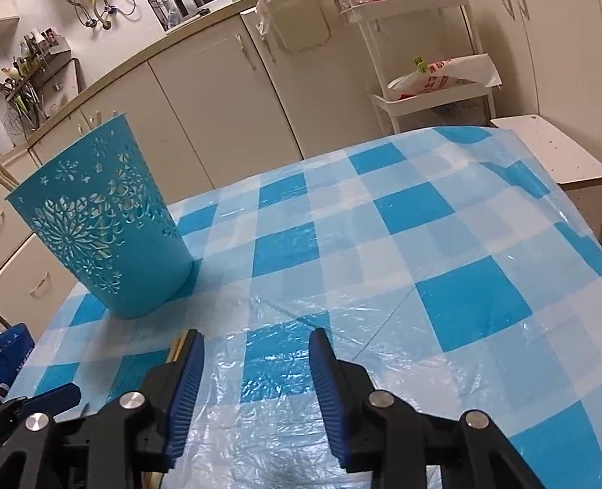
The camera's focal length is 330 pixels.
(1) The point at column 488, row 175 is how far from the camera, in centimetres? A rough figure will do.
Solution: About 26 cm from the camera.
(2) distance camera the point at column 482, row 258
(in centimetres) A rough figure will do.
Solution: 19 cm from the camera.
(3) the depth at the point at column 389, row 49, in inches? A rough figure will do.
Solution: Roughly 36 in from the viewpoint.
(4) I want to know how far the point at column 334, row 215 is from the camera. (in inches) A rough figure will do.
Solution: 12 in.
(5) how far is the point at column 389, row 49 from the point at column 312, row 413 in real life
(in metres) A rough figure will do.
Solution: Just about 1.11 m.
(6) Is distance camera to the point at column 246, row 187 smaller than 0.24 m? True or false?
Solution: false
